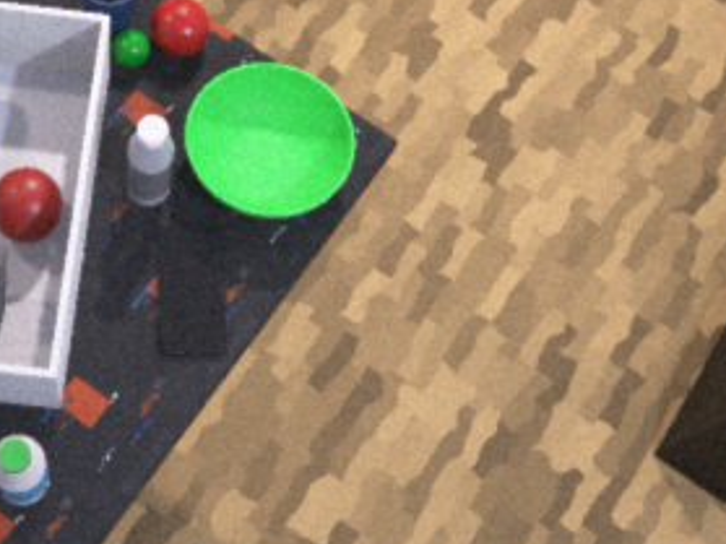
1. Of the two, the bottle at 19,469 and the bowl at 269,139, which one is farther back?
bowl
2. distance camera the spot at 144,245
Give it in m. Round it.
1.2
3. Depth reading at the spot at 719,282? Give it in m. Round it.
2.1
